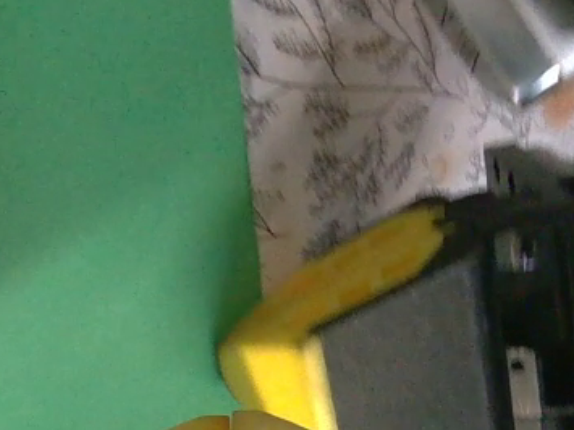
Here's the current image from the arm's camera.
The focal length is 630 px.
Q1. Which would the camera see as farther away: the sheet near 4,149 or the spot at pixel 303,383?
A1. The spot at pixel 303,383

